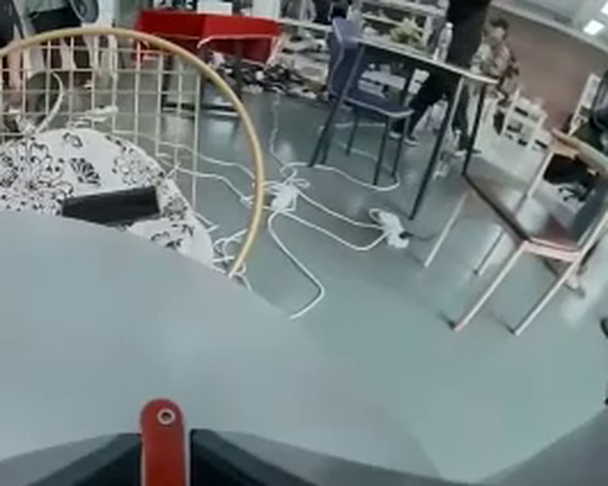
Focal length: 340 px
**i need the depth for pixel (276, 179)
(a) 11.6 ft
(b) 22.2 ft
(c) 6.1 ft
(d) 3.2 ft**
(c) 6.1 ft

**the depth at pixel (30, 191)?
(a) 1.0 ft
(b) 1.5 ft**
(b) 1.5 ft

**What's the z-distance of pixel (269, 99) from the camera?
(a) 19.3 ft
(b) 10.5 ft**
(b) 10.5 ft

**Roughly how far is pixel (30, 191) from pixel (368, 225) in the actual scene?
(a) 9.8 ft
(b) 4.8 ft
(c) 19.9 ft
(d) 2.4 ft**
(b) 4.8 ft

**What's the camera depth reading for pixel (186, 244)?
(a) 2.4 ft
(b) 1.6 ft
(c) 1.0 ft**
(b) 1.6 ft

